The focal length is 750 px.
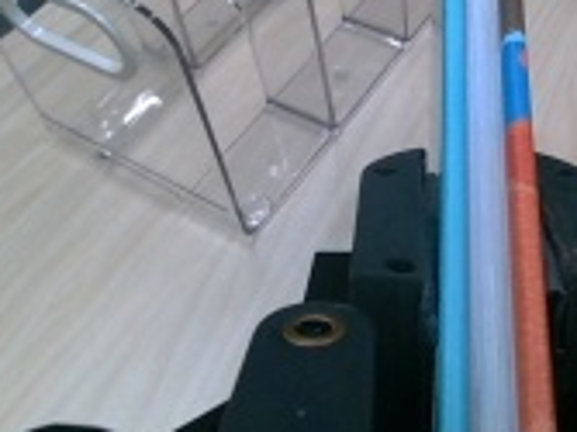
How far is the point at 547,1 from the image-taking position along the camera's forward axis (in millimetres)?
450

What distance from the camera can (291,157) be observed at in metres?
0.410

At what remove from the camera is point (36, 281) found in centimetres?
39.4

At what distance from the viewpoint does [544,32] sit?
0.435 m

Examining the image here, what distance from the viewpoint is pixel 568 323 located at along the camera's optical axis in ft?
0.240

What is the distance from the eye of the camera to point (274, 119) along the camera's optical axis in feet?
1.400

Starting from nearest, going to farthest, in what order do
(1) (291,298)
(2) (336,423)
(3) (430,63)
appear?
(2) (336,423) < (1) (291,298) < (3) (430,63)

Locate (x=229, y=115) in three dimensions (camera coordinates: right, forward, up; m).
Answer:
(-0.032, 0.439, 0.058)

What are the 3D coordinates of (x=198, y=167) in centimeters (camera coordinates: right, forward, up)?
(-4.7, 41.9, 2.7)

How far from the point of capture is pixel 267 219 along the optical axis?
391 millimetres

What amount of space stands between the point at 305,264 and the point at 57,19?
0.157m

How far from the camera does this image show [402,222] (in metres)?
0.088

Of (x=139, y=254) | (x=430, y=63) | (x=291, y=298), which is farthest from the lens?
(x=430, y=63)

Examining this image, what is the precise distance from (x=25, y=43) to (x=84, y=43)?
6.7 cm

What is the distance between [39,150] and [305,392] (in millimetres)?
408

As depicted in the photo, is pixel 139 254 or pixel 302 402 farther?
pixel 139 254

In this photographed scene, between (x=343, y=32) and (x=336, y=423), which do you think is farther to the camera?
(x=343, y=32)

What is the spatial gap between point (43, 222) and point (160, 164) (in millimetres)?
66

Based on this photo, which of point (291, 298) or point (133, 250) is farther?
point (133, 250)

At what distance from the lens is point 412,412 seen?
78mm

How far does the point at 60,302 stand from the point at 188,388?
0.082 m

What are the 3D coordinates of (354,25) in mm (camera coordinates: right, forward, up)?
(42, 463, 119)

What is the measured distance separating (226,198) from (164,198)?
0.111ft
